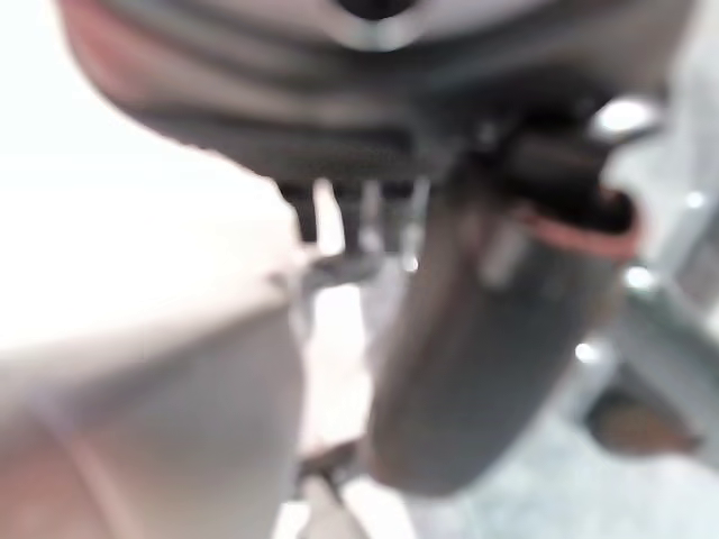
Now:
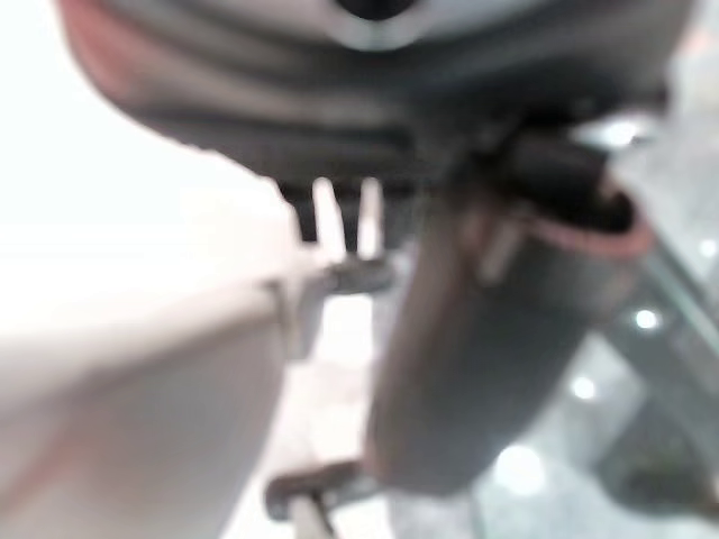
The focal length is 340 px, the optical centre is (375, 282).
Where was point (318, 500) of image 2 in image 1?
[328, 477]
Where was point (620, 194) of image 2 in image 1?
on the gripper
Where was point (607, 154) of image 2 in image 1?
on the gripper
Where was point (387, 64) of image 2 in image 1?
on the gripper
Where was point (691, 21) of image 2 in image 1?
on the gripper
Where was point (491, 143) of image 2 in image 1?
on the gripper
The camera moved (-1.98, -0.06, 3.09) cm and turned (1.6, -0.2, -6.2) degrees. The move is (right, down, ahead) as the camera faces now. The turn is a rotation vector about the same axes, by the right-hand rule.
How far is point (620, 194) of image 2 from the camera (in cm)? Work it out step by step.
Match in image 1: it moves with the camera, so can't triangulate
Depth by eye ≈ 5.2 cm
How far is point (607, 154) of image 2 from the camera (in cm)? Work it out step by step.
Match in image 1: it moves with the camera, so can't triangulate
Depth by eye ≈ 4.9 cm
